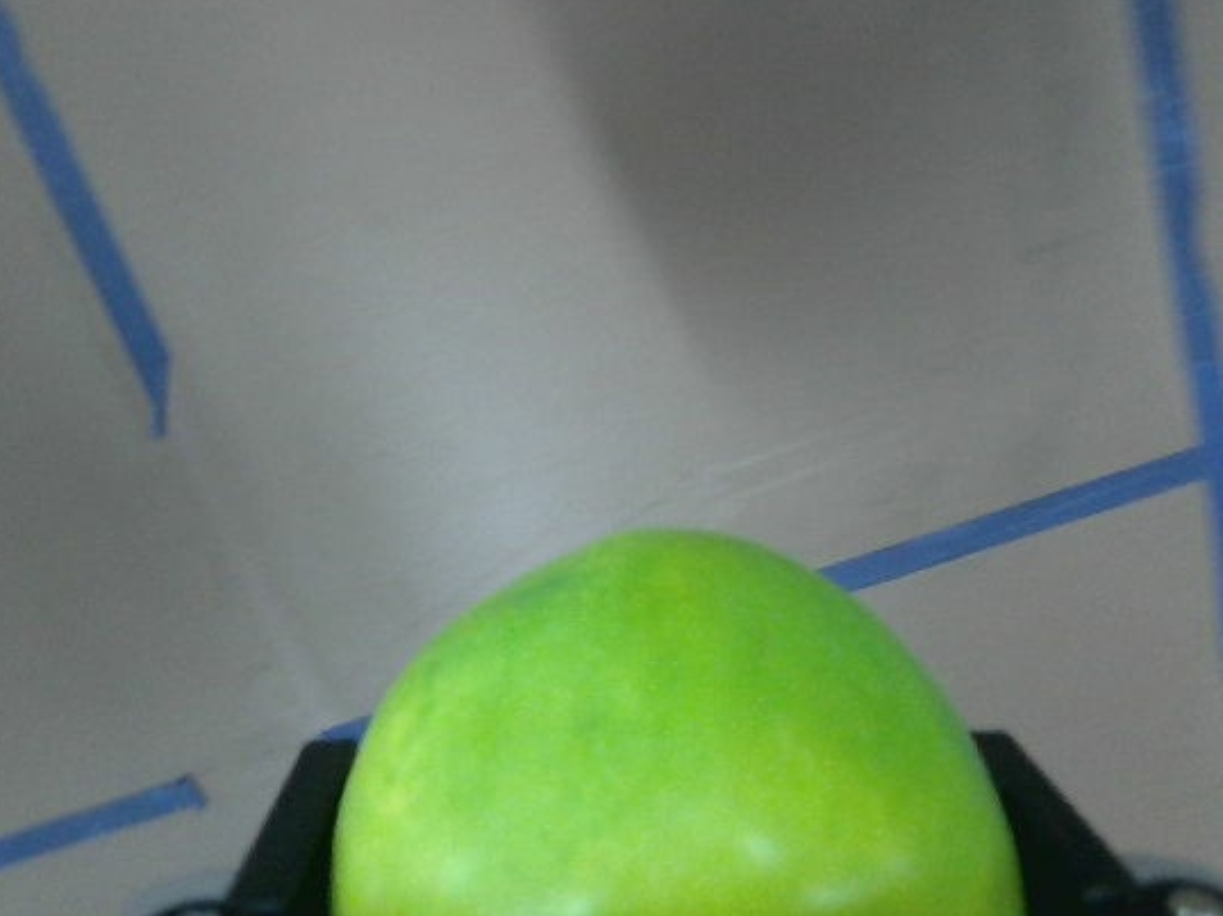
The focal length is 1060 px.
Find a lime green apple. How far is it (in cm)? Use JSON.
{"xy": [667, 739], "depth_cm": 11.1}
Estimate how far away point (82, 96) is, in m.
0.258
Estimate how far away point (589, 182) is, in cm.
26.6
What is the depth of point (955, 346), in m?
0.280
